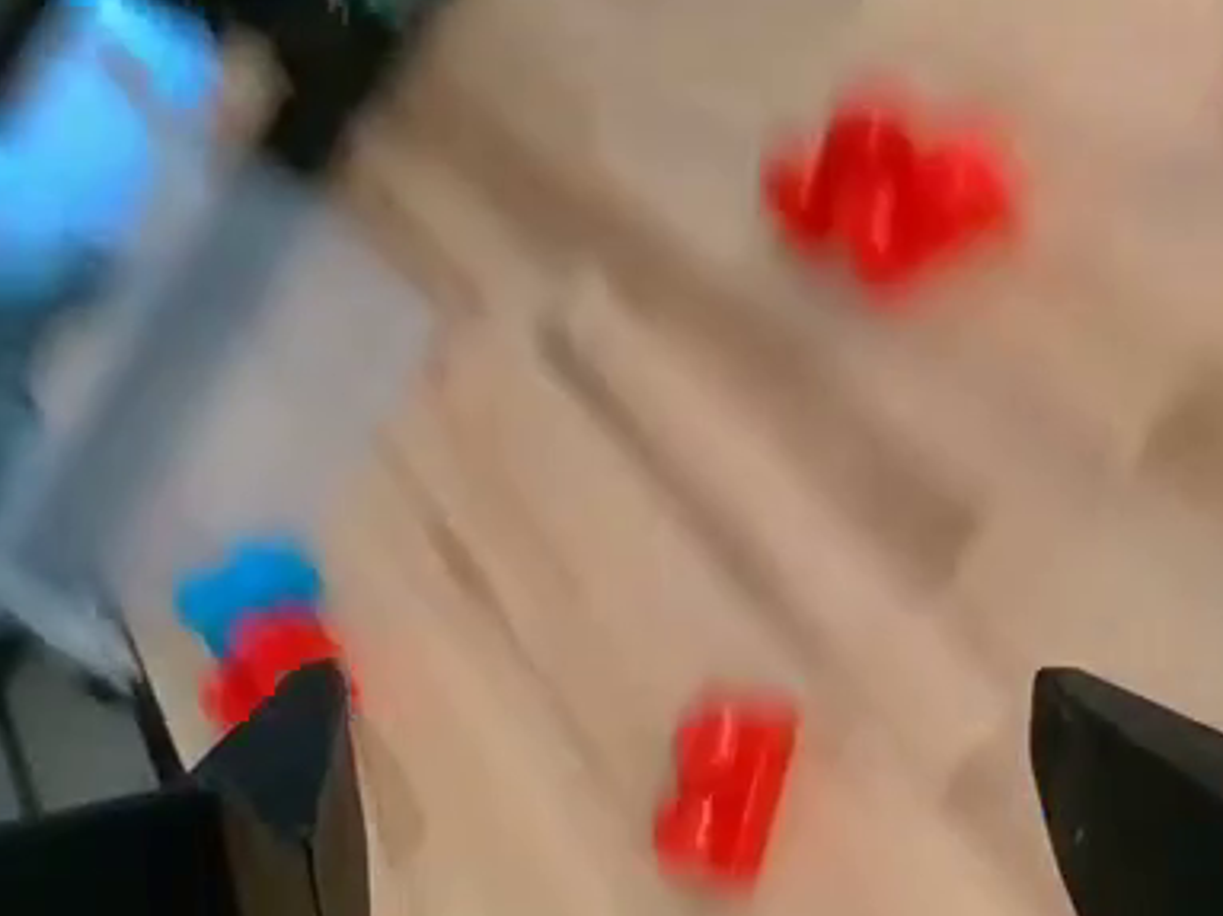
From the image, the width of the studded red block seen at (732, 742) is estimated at 1.5 inches.
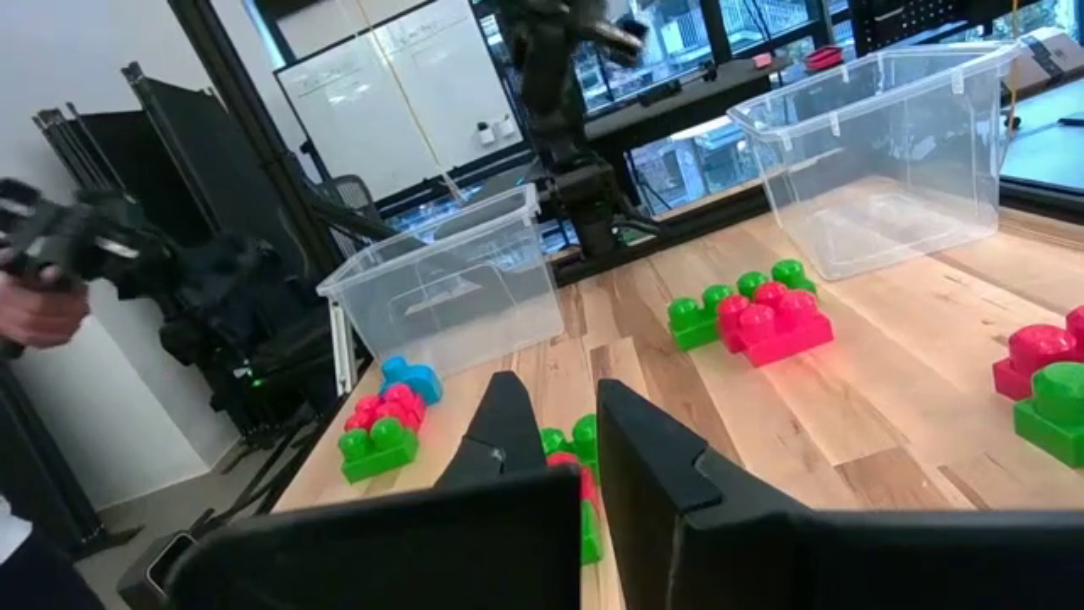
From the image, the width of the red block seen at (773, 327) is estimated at 2.9 inches.
